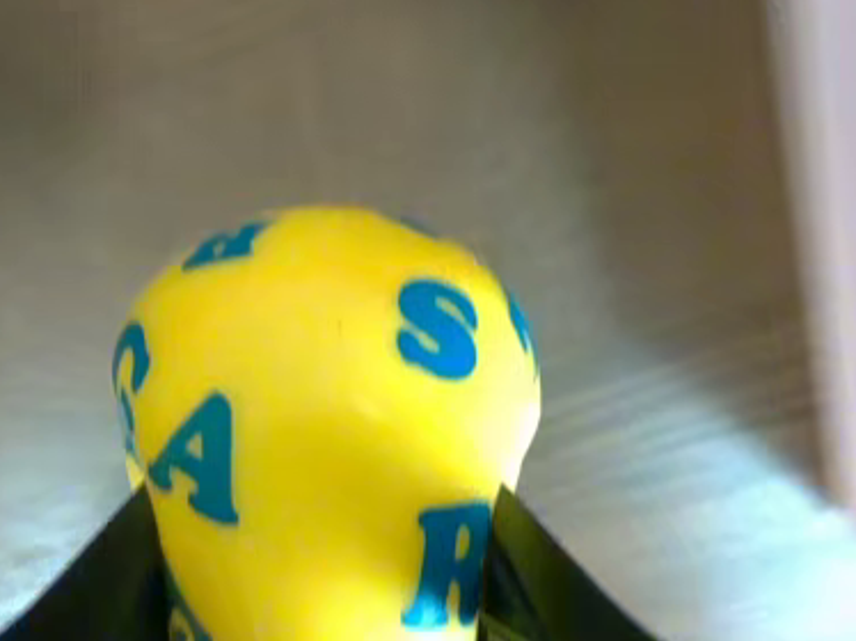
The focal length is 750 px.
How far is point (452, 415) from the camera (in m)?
0.077
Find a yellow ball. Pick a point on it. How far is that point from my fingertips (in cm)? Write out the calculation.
Where the fingertips would meet: pixel (326, 502), depth ≈ 9.5 cm
Yellow ball: pixel (330, 385), depth ≈ 7.4 cm
Ahead = object depth − fingertip depth = 7.4 − 9.5 = -2.1 cm
Right of the fingertips ≈ 0.1 cm
Down from the fingertips ≈ -1.9 cm
Straight-line distance = √(ahead² + right² + down²) = √((-2.1)² + 0.1² + (-1.9)²) = 2.8 cm
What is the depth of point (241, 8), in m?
0.181
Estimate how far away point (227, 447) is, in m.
0.074
